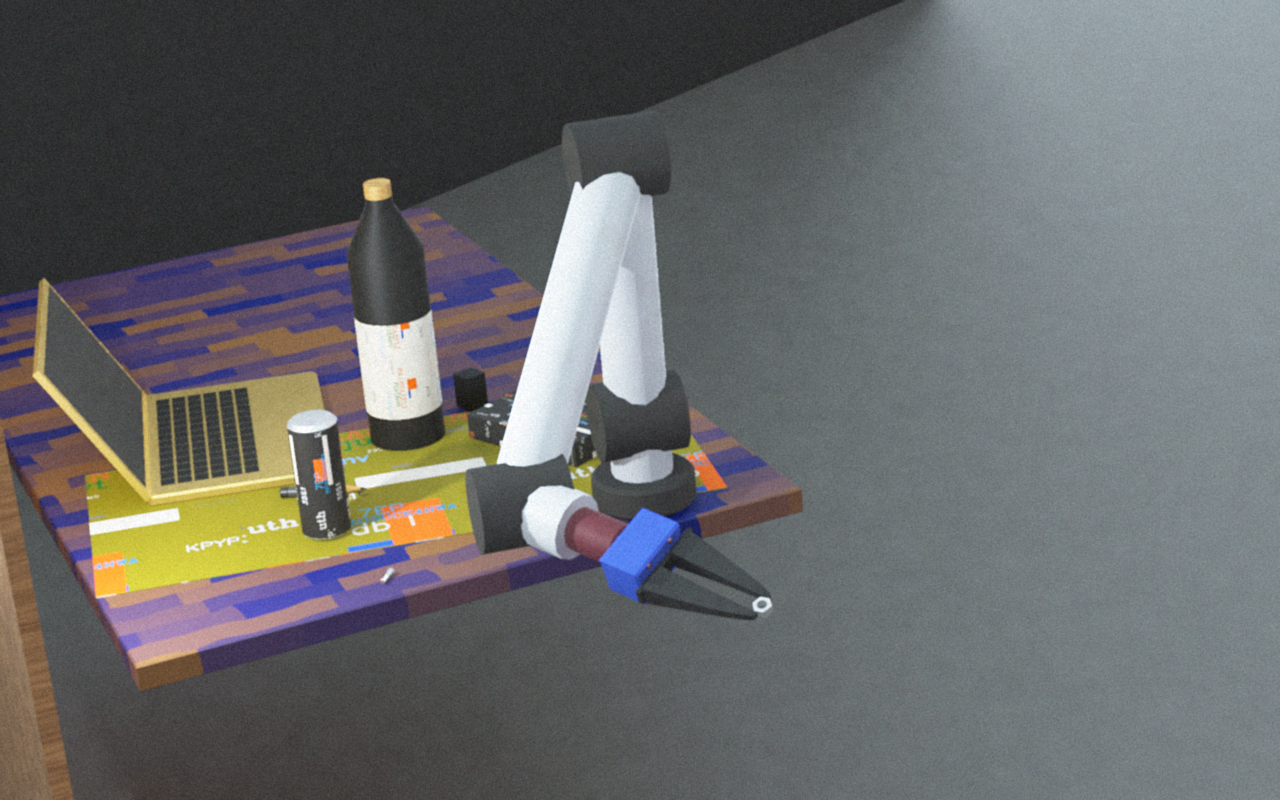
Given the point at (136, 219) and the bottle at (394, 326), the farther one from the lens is the point at (136, 219).
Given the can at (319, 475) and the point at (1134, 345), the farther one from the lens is the point at (1134, 345).
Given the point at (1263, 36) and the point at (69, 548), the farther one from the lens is the point at (1263, 36).
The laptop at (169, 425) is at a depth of 2.99 m.
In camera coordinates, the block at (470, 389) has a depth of 2.98 m.
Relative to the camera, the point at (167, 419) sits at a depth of 3.01 m.
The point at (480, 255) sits 3.52 m from the camera.
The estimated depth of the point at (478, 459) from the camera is 2.86 m.
